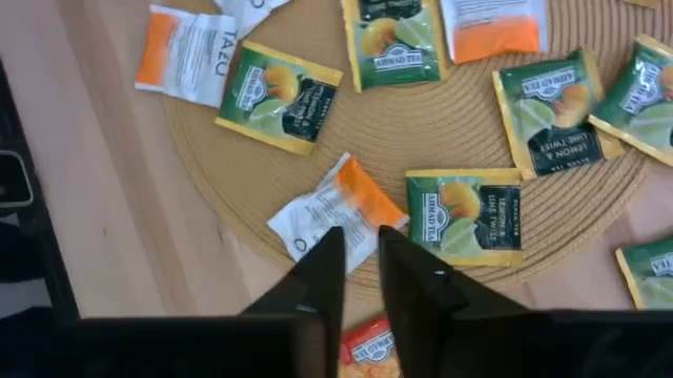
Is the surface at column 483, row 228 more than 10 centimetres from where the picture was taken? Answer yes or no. Yes.
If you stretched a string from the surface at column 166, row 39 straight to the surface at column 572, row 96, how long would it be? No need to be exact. 29 centimetres.
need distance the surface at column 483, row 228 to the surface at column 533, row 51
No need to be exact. 12 centimetres.
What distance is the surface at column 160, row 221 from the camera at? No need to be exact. 26 centimetres.
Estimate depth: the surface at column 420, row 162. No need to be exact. 24 centimetres.
